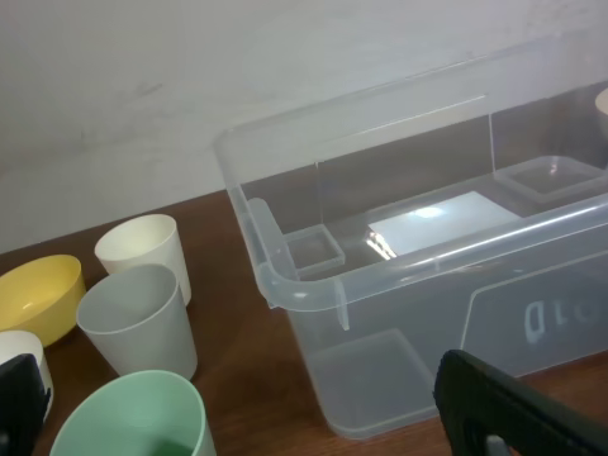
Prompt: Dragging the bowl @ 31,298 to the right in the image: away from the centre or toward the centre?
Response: Toward the centre.

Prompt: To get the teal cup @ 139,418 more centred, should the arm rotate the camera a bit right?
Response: No.

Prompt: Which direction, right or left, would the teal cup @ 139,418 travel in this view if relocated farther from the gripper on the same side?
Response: Left.

